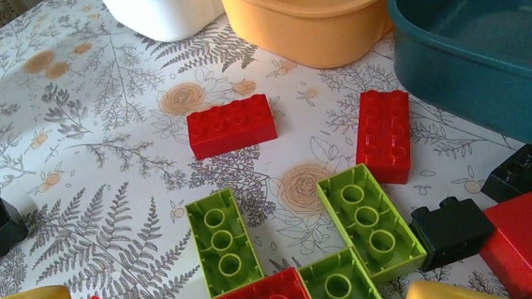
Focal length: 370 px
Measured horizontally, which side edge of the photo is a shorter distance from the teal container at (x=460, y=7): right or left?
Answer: right
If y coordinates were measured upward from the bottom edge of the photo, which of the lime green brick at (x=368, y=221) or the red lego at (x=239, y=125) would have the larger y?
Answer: the red lego
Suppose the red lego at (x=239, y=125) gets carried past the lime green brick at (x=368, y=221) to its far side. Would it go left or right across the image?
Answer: right
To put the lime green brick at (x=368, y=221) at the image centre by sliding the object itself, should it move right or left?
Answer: left
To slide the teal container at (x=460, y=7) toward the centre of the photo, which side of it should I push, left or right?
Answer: right
